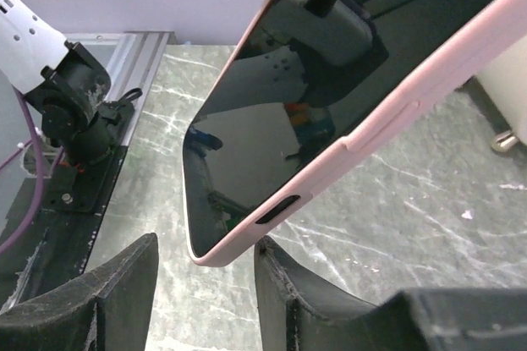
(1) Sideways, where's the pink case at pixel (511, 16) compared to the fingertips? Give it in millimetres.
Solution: right 59 millimetres
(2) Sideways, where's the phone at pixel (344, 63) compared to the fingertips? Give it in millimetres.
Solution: right 38 millimetres
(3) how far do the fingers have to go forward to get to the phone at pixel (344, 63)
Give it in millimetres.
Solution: ~5 millimetres
